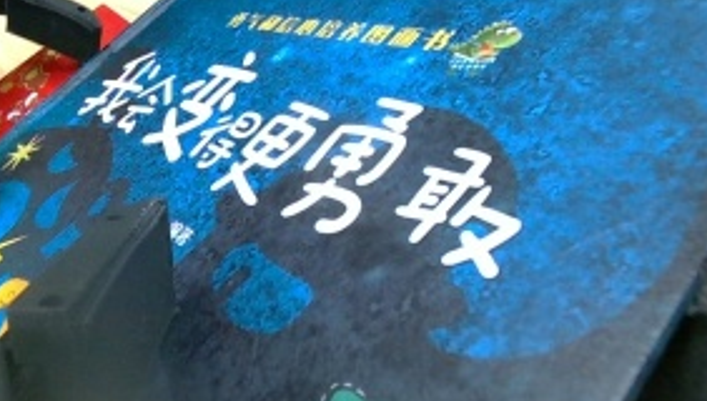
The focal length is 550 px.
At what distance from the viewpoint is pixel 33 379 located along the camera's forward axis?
6.0 cm

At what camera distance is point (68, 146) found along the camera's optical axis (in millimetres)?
173

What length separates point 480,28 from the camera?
124mm

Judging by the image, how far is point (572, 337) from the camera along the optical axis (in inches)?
2.66

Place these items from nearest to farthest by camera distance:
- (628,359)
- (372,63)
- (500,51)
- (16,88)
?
1. (628,359)
2. (500,51)
3. (372,63)
4. (16,88)

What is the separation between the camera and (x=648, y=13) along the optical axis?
0.101 meters

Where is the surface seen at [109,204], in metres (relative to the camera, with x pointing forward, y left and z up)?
(0.135, 0.063, -0.001)

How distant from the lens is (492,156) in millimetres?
91

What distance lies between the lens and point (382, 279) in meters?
0.082

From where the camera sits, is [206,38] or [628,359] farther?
[206,38]

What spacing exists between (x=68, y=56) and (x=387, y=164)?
183mm

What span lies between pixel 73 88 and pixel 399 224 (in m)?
0.171

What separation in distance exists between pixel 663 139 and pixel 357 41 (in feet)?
0.284

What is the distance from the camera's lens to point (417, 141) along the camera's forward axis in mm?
99

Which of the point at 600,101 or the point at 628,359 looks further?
the point at 600,101

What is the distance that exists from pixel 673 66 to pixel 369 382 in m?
0.070

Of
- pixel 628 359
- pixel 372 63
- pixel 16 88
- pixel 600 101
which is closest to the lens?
pixel 628 359

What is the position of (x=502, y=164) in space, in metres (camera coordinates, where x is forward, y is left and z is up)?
(0.089, -0.024, 0.006)

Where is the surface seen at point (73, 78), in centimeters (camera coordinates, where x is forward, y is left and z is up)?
(21.0, 11.1, 4.8)

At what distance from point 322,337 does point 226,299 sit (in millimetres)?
20

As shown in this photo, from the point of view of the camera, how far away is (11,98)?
22.8cm

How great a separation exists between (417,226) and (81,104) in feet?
0.517

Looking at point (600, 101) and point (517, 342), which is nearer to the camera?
point (517, 342)
